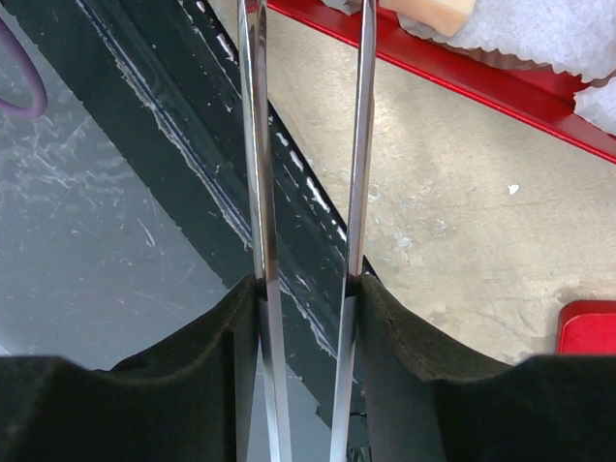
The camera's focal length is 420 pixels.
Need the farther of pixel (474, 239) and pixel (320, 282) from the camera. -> pixel (320, 282)
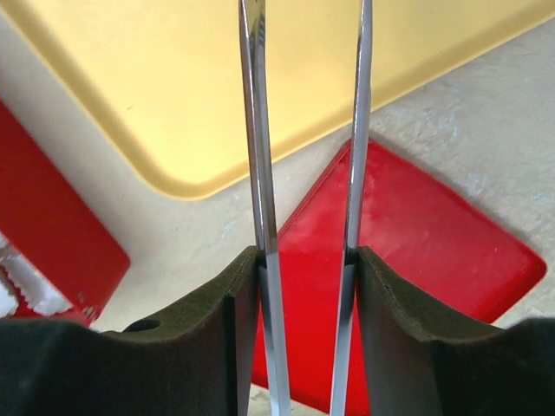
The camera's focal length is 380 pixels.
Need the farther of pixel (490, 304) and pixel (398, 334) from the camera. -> pixel (490, 304)
